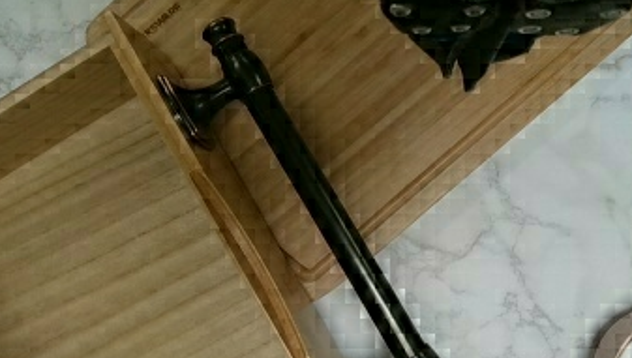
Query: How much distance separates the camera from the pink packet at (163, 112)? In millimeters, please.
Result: Can't see any pink packet
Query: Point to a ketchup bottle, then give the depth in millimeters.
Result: Ketchup bottle not found
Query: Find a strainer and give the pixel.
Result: No strainer in this image
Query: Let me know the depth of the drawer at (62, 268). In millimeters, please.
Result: 457 mm
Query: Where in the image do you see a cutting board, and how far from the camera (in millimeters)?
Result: (389, 107), 447 mm
